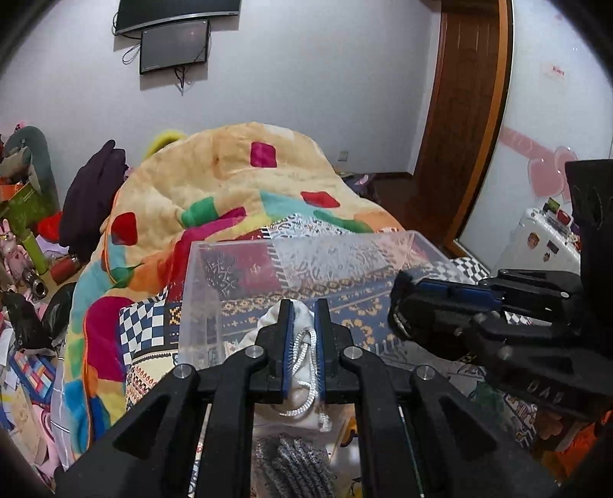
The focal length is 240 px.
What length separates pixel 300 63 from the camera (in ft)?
3.85

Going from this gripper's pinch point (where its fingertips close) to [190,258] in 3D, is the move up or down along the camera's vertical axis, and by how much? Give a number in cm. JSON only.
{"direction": "up", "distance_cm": 2.6}

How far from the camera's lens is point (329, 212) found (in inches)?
21.50

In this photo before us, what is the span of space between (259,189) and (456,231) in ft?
3.96

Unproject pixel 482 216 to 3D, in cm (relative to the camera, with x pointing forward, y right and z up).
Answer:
(105.2, 98.9, 17.5)

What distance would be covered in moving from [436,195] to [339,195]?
5.629ft

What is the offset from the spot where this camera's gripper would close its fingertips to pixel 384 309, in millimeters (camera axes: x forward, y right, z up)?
(124, 90, -37)

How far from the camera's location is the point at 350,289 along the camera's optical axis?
11.07 inches

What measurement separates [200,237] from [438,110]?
2.19 metres

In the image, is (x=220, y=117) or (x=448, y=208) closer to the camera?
(x=220, y=117)

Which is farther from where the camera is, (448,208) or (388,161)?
(388,161)

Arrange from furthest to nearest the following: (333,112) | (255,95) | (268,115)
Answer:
(333,112) → (268,115) → (255,95)

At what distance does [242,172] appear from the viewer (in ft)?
2.01

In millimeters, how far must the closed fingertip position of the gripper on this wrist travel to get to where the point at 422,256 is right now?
193

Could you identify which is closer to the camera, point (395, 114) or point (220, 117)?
point (220, 117)

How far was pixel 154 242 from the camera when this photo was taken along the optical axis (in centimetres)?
48.8

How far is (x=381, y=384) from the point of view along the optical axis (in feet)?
0.20

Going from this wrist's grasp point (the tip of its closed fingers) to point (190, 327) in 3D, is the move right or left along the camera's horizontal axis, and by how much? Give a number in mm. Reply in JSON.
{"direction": "left", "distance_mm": 72}

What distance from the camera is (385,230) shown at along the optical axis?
49.2 centimetres

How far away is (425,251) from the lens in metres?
0.26

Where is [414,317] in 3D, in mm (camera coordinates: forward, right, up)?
(123, 62, -41)

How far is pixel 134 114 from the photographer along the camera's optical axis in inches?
36.61

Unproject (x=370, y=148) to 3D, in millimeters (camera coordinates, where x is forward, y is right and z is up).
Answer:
(1849, 545, 849)

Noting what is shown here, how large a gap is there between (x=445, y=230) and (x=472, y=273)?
1.46 m

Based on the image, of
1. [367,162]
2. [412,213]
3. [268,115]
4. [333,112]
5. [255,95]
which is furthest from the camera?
[367,162]

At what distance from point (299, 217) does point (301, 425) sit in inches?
11.73

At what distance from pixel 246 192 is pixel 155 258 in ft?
0.82
